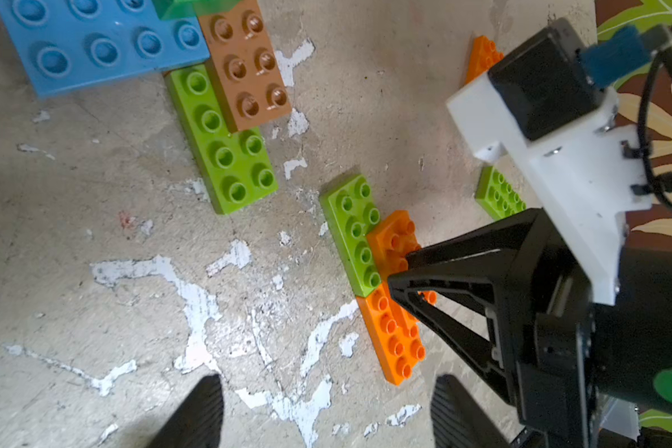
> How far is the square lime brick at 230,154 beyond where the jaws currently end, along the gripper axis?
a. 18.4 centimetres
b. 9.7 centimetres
b
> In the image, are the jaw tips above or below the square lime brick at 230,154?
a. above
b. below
b
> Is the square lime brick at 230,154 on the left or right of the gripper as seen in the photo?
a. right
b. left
b
